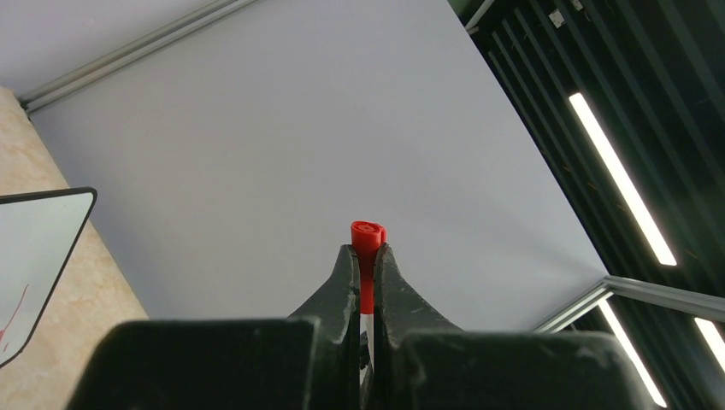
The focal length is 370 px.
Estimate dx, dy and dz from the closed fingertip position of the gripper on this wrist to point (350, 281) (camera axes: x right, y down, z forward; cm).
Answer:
(-0.5, 0.2, -4.7)

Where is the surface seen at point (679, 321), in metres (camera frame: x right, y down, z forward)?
(2.248, 0.846, 2.642)

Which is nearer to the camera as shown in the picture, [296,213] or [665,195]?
[296,213]

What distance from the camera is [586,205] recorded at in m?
2.887

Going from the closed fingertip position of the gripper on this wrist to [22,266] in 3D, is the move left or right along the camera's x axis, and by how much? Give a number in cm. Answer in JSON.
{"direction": "left", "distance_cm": 32.4}

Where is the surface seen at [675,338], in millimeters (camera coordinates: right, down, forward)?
(2281, 995, 2711)

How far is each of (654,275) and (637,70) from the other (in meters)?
1.523

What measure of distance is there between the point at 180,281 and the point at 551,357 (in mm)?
885

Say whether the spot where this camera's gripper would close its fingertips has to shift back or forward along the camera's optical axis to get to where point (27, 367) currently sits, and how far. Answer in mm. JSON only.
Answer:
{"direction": "forward", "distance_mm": 296}

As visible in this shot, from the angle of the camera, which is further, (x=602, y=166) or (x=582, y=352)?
(x=602, y=166)

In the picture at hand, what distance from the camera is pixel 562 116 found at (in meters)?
2.557

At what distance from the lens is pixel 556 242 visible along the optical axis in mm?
909

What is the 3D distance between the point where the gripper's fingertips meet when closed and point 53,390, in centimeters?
54.5

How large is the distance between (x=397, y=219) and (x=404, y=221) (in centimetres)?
1.9

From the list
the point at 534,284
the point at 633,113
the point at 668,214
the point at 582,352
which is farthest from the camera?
the point at 668,214

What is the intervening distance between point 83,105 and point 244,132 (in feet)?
1.134

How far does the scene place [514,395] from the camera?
0.102 ft

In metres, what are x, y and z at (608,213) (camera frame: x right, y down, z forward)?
(1.817, 0.063, 2.776)

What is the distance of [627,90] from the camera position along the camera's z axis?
6.906 feet

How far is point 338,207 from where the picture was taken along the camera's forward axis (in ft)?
2.783

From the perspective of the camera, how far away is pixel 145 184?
0.800 m

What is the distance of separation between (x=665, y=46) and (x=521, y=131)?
60.29 inches

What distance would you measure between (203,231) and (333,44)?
1.698 ft

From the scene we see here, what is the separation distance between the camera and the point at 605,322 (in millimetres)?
3226

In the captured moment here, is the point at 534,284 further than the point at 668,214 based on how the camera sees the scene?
No

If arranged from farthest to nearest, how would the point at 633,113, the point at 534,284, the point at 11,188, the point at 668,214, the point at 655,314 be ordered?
the point at 655,314 → the point at 668,214 → the point at 633,113 → the point at 534,284 → the point at 11,188

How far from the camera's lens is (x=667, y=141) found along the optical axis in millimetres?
1944
